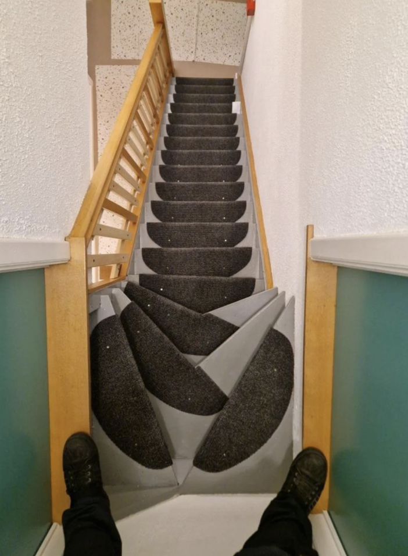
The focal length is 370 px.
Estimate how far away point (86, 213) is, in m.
1.466
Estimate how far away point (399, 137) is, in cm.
86.6
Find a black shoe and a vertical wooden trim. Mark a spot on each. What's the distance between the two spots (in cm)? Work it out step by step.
Black shoe: pixel (307, 477), depth ≈ 132.1 cm
Vertical wooden trim: pixel (317, 356), depth ≈ 136.2 cm
Gap in the image plane ≈ 42.9 cm
Depth gap = 136.2 - 132.1 = 4.1 cm
Distance = sqrt(gap in the image plane^2 + depth gap^2) = sqrt(42.9^2 + 4.1^2) = 43.1 cm
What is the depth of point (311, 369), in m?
1.375
